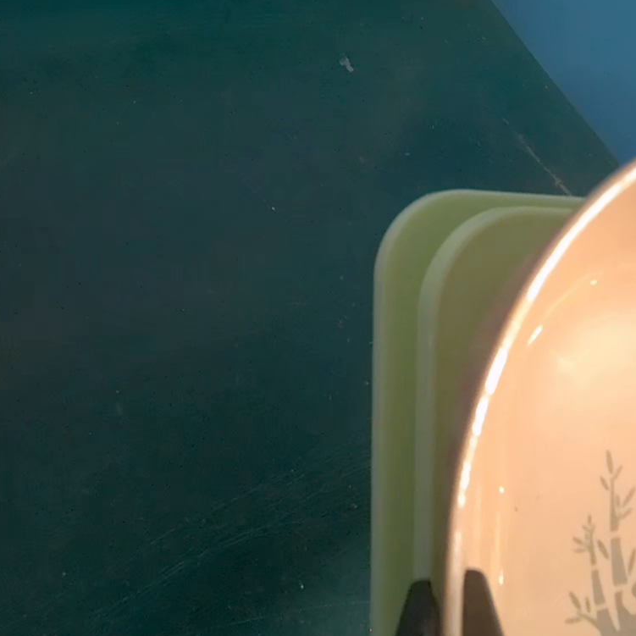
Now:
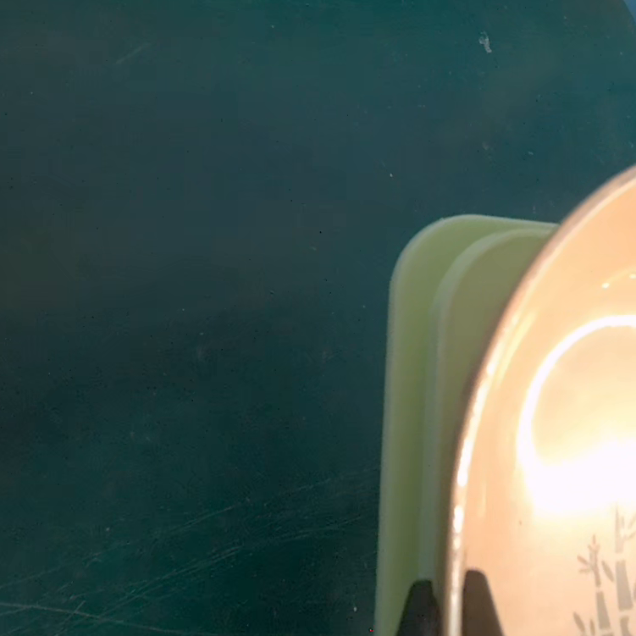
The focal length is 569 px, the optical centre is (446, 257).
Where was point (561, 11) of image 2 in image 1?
[418, 14]
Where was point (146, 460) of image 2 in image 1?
[88, 509]
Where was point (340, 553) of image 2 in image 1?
[280, 543]
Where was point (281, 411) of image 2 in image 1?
[204, 439]
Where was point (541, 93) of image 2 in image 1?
[410, 96]
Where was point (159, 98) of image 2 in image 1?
[38, 196]
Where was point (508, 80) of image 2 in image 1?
[375, 92]
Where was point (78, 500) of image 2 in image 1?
[32, 556]
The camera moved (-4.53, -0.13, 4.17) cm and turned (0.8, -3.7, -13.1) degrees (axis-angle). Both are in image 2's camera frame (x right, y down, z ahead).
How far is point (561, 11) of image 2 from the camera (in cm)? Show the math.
Match in image 1: (418, 14)
Lens distortion: small, but non-square pixels can throw off triangulation
Depth ≈ 51.1 cm
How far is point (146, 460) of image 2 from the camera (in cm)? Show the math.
Match in image 1: (88, 509)
Lens distortion: small, but non-square pixels can throw off triangulation
Depth ≈ 20.5 cm
